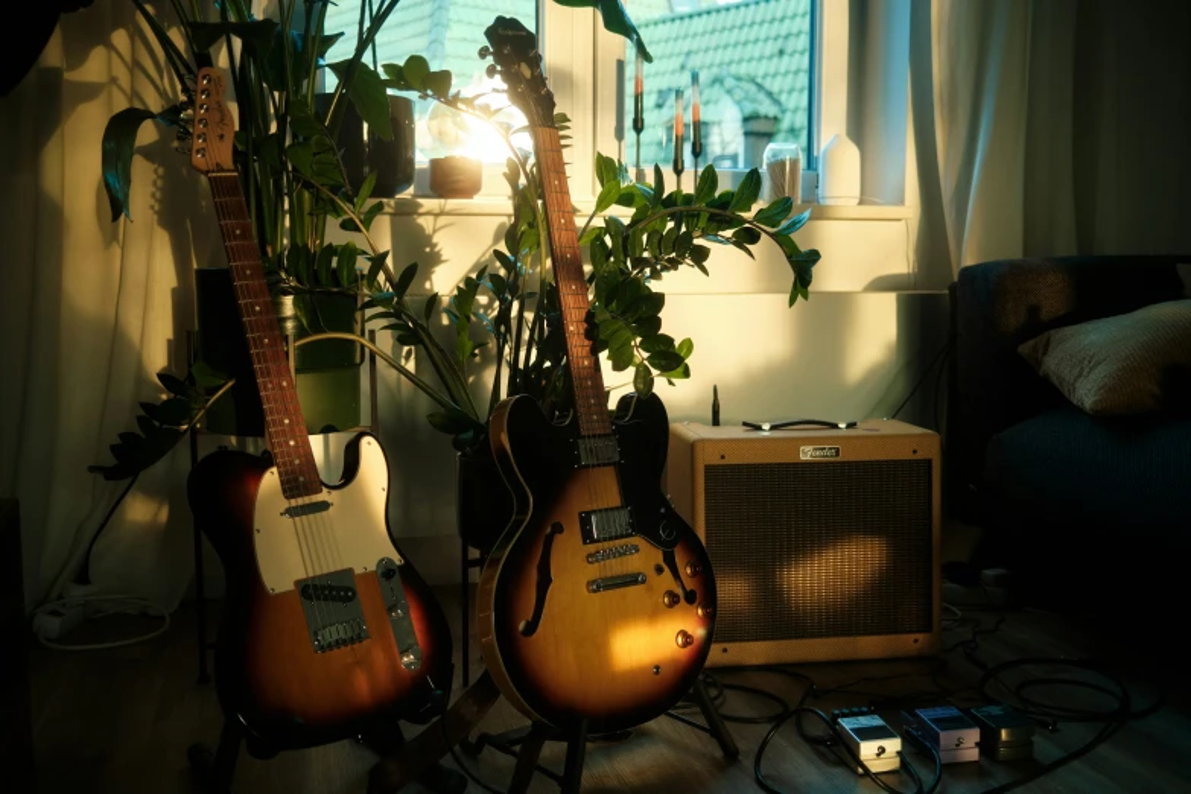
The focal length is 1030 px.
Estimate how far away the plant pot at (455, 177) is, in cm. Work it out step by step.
Opposite edges: (429, 177), (482, 176)
Physical span ~ 10.9 cm
Span in pixels = sqrt((482 - 429)**2 + (177 - 176)**2) = 53 px
Distance from the camera = focal length * physical span / span in pixels = 1030 * 10.9 / 53 = 211.8 cm
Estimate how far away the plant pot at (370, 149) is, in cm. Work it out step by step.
Opposite edges: (390, 95), (389, 198)
Physical span ~ 19.9 cm
Span in pixels = sqrt((390 - 389)**2 + (198 - 95)**2) = 103 px
Distance from the camera = focal length * physical span / span in pixels = 1030 * 19.9 / 103 = 199.0 cm
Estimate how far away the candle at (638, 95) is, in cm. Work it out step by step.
Opposite edges: (638, 56), (638, 134)
Physical span ~ 15.9 cm
Span in pixels = 134 - 56 = 78 px
Distance from the camera = focal length * physical span / span in pixels = 1030 * 15.9 / 78 = 210.0 cm
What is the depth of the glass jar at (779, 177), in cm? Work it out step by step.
Opposite edges: (771, 142), (769, 202)
Physical span ~ 13.7 cm
Span in pixels = sqrt((771 - 769)**2 + (202 - 142)**2) = 60 px
Distance from the camera = focal length * physical span / span in pixels = 1030 * 13.7 / 60 = 235.2 cm
